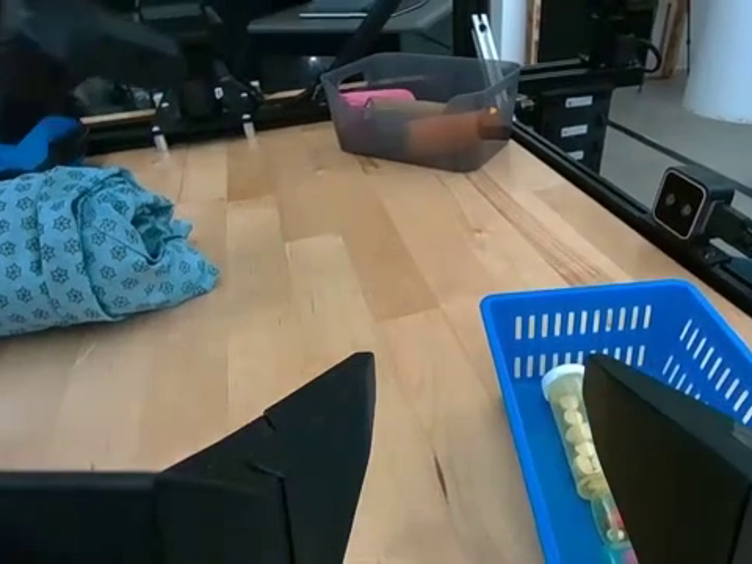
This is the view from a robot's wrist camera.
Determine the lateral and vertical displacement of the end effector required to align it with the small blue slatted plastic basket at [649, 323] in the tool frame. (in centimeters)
right 11.8cm; down 6.6cm
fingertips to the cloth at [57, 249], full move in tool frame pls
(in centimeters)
left 25.7cm; down 3.5cm; forward 22.2cm
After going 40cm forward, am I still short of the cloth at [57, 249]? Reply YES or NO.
NO
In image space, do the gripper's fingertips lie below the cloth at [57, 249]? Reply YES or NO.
YES
